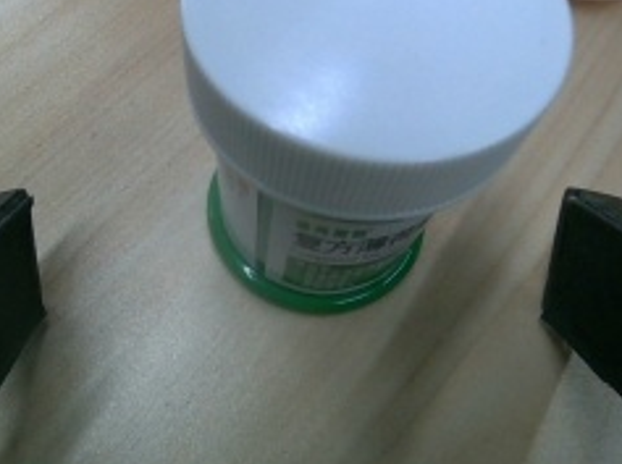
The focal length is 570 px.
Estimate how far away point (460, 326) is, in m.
0.098
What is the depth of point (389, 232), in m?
0.068
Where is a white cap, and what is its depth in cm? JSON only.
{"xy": [376, 22], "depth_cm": 5.8}
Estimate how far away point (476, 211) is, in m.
0.108
